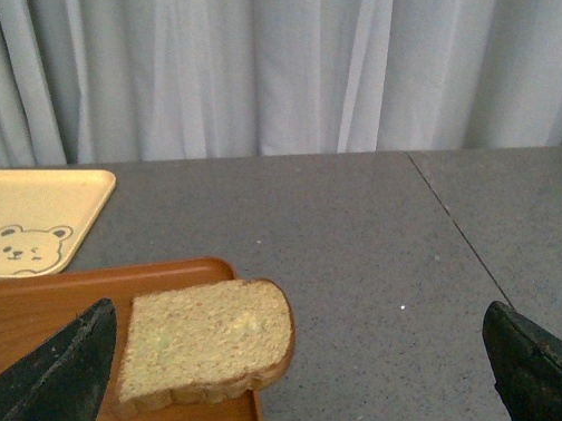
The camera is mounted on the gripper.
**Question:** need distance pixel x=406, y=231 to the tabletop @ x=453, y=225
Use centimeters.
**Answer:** Around 6.1 centimeters

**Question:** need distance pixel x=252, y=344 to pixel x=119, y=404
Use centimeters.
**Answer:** Around 11.0 centimeters

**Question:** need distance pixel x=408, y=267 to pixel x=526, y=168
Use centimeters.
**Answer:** Around 33.4 centimeters

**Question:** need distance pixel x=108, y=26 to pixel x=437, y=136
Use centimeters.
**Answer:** Around 51.2 centimeters

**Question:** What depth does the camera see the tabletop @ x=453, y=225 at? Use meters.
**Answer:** Around 0.549 meters

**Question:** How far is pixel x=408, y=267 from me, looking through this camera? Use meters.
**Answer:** Around 0.481 meters

